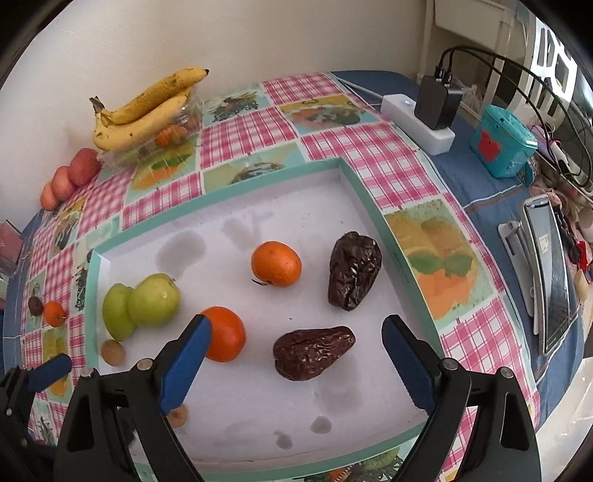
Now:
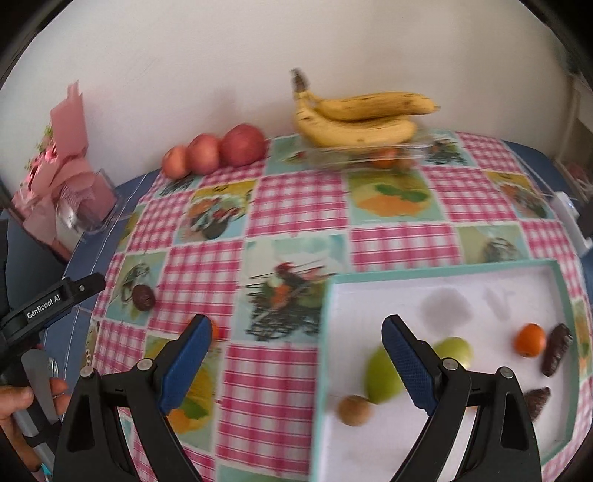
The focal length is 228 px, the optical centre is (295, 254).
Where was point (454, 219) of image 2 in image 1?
[206, 165]
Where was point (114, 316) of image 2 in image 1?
[29, 329]
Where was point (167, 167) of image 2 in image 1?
[44, 202]
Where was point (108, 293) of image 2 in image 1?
[25, 315]
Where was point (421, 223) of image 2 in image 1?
[171, 182]
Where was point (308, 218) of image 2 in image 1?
[104, 211]
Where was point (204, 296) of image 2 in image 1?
[60, 291]
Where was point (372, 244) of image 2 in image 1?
[134, 215]
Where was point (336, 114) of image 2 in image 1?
[122, 119]
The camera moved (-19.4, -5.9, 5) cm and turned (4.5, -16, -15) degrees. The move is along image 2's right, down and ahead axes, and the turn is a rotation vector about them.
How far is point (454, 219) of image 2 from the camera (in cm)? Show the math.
In image 1: (206, 165)
Lens distortion: too large to triangulate
Depth ≈ 21.8 cm
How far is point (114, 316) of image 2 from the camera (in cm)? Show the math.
In image 1: (29, 329)
Lens distortion: too large to triangulate
Depth ≈ 25.5 cm
